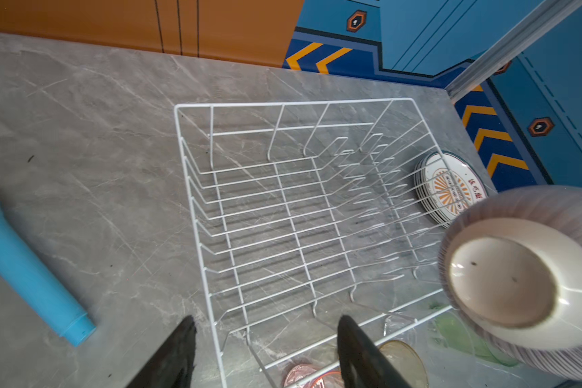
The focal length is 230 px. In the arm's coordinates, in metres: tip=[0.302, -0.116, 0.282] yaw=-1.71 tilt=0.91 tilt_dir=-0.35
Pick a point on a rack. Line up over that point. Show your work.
Rack: pixel (313, 225)
Going straight down, the gripper lands at: (215, 315)
Gap right in the picture ≈ 0.164 m
Gap up in the picture ≈ 0.139 m
Picture right, in the arm's axes = (cos(yaw), sin(yaw)) = (cos(-1.71), sin(-1.71)) = (-0.139, -0.990)
Picture up, in the arm's axes = (-sin(yaw), cos(yaw)) = (0.990, -0.139)
Move = gap right · picture right + gap up · picture up = 0.164 · (-0.139, -0.990) + 0.139 · (0.990, -0.139) = (0.115, -0.182) m
New position = tip + move = (0.302, -0.116) + (0.115, -0.182) = (0.417, -0.298) m
Length of the move = √(0.115² + (-0.182)²) = 0.215 m
Lined up before the move (within 0.02 m)? 0.215 ≥ 0.02, so no
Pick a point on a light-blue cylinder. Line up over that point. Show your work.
Light-blue cylinder: pixel (41, 291)
Going straight down, the gripper lands at: (215, 315)
Gap right in the picture ≈ -0.202 m
Gap up in the picture ≈ 0.026 m
Picture right, in the arm's axes = (cos(yaw), sin(yaw)) = (cos(-1.71), sin(-1.71)) = (-0.139, -0.990)
Picture up, in the arm's axes = (-sin(yaw), cos(yaw)) = (0.990, -0.139)
Move = gap right · picture right + gap up · picture up = -0.202 · (-0.139, -0.990) + 0.026 · (0.990, -0.139) = (0.054, 0.196) m
New position = tip + move = (0.302, -0.116) + (0.054, 0.196) = (0.356, 0.080) m
Length of the move = √(0.054² + 0.196²) = 0.203 m
Lined up before the move (within 0.02 m)? 0.203 ≥ 0.02, so no
